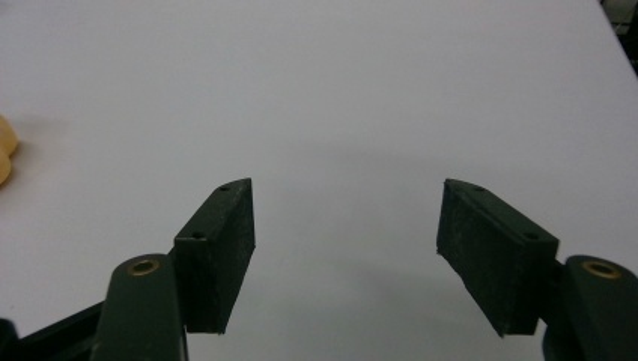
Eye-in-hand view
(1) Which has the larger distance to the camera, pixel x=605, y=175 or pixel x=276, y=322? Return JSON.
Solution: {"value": "pixel x=605, y=175"}
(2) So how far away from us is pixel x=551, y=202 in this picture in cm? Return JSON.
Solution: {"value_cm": 14.8}
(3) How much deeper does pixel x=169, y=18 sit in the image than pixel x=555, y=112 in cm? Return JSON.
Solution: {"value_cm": 9.2}
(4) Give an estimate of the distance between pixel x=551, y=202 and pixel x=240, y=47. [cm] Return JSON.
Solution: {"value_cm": 21.9}
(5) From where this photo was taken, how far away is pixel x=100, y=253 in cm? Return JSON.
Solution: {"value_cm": 14.3}
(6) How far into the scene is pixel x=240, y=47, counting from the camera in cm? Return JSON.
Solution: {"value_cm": 24.3}
